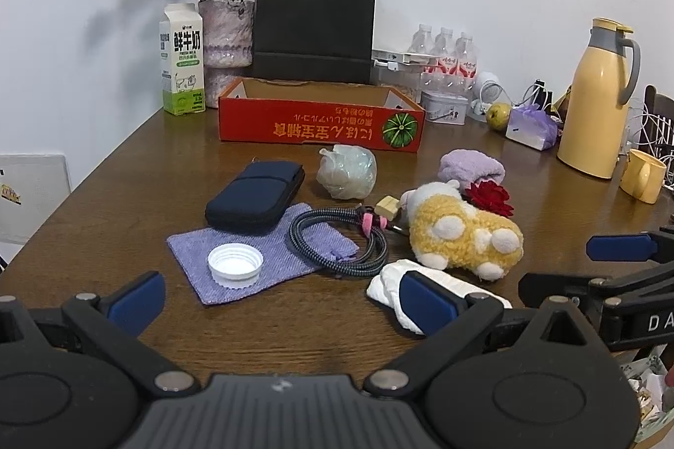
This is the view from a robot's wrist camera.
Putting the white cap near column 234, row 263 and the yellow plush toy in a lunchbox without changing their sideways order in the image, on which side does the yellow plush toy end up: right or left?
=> Right.
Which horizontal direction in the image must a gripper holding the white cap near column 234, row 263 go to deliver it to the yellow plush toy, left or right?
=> Right.
